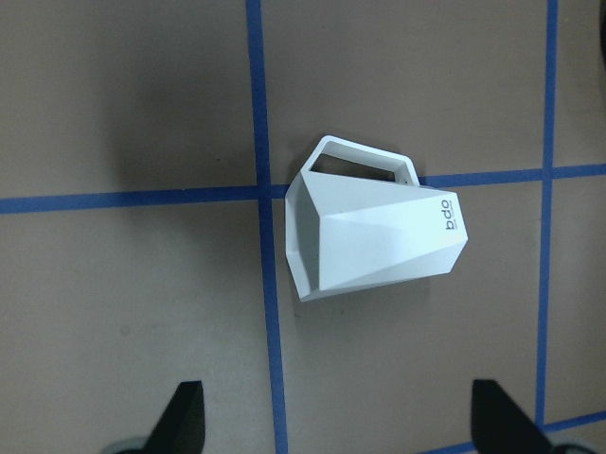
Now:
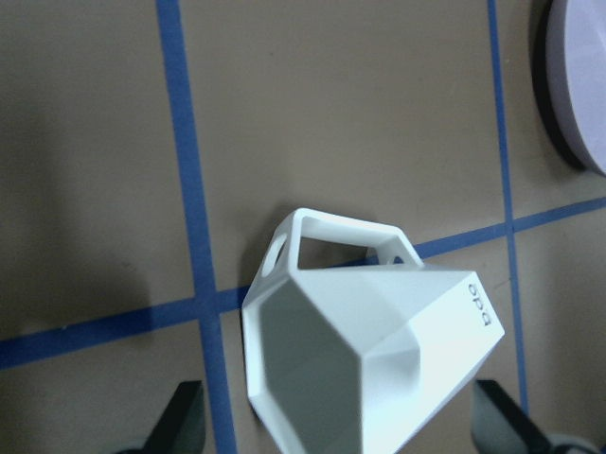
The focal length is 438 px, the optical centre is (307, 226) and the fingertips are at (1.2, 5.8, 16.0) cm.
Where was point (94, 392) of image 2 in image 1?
[196, 228]
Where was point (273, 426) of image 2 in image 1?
[296, 274]
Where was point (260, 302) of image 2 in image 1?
[292, 191]
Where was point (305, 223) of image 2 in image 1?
[329, 146]
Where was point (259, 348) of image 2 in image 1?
[294, 224]
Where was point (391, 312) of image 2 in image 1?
[357, 201]
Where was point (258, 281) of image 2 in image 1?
[296, 181]
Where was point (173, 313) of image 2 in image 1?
[243, 193]
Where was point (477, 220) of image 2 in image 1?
[508, 163]
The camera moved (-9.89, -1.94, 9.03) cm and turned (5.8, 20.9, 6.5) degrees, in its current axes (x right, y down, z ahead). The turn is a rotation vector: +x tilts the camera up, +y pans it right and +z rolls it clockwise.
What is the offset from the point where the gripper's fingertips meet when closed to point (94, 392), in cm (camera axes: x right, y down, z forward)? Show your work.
Same point in image 1: (196, 228)
Lens distortion: small
With the camera's turn undone = (196, 228) rotated by (-5.8, -20.9, -6.5) degrees = (1, 303)
Shift in x = 1 - 94 = -93 px
Pixels from centre = 1 - 307 = -306 px
Depth = (focal length · move right - pixels from centre · move ahead) / shift = (438 · (-9.89) - (-306) · 9.03) / (-93) = (-4331.82 - (-2763.18)) / (-93) = -1568.64 / (-93) = 16.9 cm
Right of the camera = (x - centre x) · depth / focal length = (94 - 307) · 16.9 / 438 = -8.2 cm
Down from the camera = (y - centre y) · depth / focal length = (392 - 226) · 16.9 / 438 = 6.4 cm
Offset = (right, down, depth) - fingertips = (-8.2, 6.4, 16.9) - (1.2, 5.8, 16.0) = (-9.4, 0.6, 0.9) cm
Would the fingertips close on that exact spot? no
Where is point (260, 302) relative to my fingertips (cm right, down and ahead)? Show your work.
Same point in image 1: (292, 191)
Lens distortion: small
With the camera's turn undone = (292, 191) rotated by (-5.8, -20.9, -6.5) degrees = (121, 246)
Shift in x = 121 - 260 = -139 px
Pixels from centre = 121 - 307 = -186 px
Depth = (focal length · move right - pixels from centre · move ahead) / shift = (438 · (-9.89) - (-186) · 9.03) / (-139) = (-4331.82 - (-1679.58)) / (-139) = -2652.24 / (-139) = 19.1 cm
Right of the camera = (x - centre x) · depth / focal length = (260 - 307) · 19.1 / 438 = -2.0 cm
Down from the camera = (y - centre y) · depth / focal length = (302 - 226) · 19.1 / 438 = 3.3 cm
Offset = (right, down, depth) - fingertips = (-2.0, 3.3, 19.1) - (1.2, 5.8, 16.0) = (-3.2, -2.5, 3.1) cm
Would the fingertips close on that exact spot? no
